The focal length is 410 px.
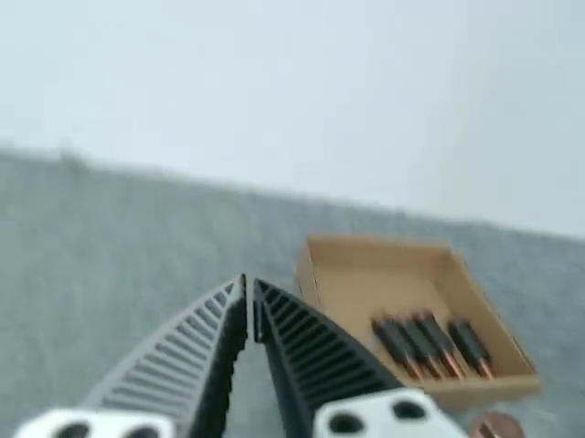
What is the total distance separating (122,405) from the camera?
78 mm

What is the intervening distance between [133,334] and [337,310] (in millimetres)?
160

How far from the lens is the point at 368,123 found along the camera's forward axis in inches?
18.60

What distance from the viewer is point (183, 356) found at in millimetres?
89

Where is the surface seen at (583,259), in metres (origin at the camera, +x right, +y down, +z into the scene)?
(0.346, 0.045, 0.490)

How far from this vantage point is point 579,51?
42.7 cm

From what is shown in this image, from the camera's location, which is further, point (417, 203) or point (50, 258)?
point (417, 203)

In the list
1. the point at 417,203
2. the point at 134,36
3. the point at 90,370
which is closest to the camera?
the point at 90,370

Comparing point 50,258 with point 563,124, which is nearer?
point 50,258

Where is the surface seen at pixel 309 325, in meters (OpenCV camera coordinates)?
(0.004, 0.026, 0.102)

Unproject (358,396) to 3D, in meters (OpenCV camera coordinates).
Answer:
(0.013, 0.033, 0.079)

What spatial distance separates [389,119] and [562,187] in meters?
0.261

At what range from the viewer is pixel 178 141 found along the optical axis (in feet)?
1.542

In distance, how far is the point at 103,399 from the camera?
0.079m

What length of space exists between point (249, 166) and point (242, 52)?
0.133 meters

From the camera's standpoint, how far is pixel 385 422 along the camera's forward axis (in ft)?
0.233

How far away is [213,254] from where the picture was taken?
346mm

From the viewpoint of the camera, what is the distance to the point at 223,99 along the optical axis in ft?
1.447

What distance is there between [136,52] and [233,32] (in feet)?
0.319

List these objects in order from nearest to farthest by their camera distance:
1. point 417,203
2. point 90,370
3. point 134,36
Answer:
1. point 90,370
2. point 134,36
3. point 417,203

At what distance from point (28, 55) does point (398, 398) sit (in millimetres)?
468

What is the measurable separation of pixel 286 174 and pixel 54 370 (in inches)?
12.91

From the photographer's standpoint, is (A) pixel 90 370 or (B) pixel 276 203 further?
(B) pixel 276 203
